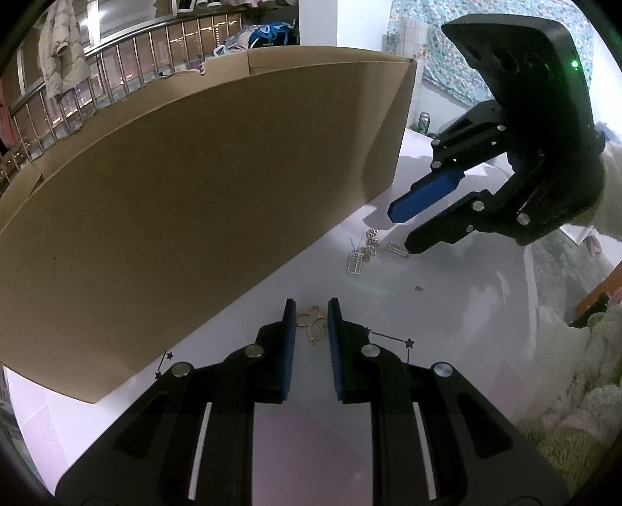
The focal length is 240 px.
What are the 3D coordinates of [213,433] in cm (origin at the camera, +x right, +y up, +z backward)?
(-2.2, -4.1, -3.8)

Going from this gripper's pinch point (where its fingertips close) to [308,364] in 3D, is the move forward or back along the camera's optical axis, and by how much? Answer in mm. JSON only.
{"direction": "back", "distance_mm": 23}

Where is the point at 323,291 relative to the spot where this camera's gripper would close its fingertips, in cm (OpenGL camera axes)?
(0.7, 1.0, -0.4)

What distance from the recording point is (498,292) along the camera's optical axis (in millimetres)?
126

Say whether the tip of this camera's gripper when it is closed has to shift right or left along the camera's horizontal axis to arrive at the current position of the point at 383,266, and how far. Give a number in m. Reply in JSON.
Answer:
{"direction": "right", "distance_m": 0.045}

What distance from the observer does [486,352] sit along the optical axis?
0.102 m

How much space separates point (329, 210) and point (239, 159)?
0.079 metres

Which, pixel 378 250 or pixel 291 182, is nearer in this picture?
pixel 291 182

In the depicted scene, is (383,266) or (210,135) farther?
(383,266)

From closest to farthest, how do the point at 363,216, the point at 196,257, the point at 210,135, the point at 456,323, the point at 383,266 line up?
the point at 210,135 < the point at 196,257 < the point at 456,323 < the point at 383,266 < the point at 363,216

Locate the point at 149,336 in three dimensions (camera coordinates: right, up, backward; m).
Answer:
(-0.084, -0.045, -0.096)

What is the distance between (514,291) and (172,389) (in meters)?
0.201

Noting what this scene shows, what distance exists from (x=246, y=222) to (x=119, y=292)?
0.213 ft

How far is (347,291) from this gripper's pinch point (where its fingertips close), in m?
0.023

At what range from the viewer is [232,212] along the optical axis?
0.311 feet

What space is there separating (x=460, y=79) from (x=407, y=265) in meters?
1.503

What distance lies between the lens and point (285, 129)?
0.087 m

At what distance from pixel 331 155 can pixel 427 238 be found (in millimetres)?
65

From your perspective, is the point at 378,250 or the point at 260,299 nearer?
the point at 260,299

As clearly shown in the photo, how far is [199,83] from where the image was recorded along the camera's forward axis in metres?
0.191

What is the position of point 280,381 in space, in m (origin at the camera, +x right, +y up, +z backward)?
(-0.009, -0.039, -0.062)

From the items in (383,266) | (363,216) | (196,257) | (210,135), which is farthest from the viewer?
(363,216)

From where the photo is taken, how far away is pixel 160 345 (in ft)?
0.341

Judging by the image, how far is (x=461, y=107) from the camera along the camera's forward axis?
1.039m

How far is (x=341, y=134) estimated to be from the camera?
0.114 m

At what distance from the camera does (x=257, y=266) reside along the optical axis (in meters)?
0.129

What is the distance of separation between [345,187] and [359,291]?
2.57 inches
